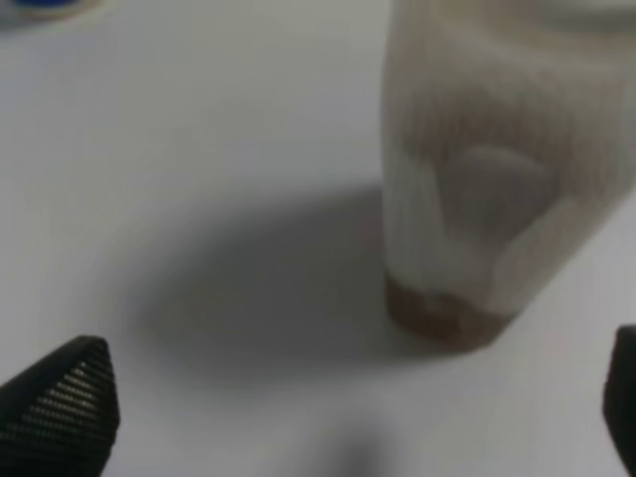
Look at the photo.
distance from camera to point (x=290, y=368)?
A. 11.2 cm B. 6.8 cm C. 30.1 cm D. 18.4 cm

D

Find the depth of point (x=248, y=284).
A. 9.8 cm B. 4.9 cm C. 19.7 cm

C

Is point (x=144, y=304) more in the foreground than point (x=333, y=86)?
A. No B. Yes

B

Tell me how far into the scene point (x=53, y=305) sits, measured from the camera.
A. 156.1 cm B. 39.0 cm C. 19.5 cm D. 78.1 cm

C

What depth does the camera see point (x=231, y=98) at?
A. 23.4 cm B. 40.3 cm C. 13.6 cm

A

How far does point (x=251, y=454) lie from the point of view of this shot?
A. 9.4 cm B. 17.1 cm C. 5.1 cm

B

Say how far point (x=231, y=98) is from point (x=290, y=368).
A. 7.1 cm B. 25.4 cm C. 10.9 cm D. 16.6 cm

C

